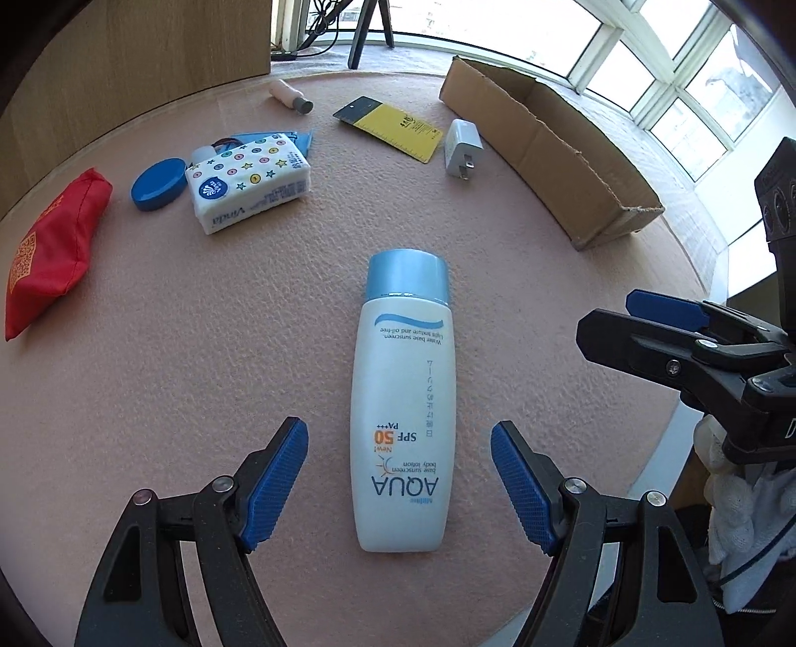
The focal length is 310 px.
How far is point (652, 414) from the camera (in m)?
0.192
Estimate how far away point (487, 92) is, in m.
0.225
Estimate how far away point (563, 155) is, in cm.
19.7
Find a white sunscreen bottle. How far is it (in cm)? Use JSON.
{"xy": [404, 362], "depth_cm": 12.8}
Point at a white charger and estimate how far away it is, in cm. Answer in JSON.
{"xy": [462, 140], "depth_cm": 19.9}
